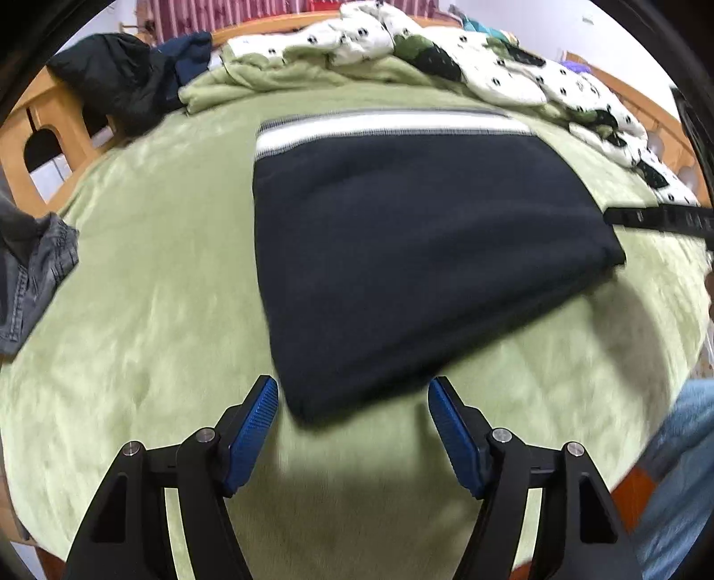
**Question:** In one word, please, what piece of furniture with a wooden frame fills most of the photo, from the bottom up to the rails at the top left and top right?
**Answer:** Bed

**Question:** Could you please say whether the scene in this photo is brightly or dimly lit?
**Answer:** The scene is brightly lit.

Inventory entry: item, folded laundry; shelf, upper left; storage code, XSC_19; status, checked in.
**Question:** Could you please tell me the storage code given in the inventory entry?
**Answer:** The storage code is XSC_19.

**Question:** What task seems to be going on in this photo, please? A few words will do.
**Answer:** Folding or handling a dark garment

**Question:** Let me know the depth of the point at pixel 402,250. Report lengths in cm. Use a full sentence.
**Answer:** From the viewpoint of this photo, the point at pixel 402,250 is 15 centimetres away.

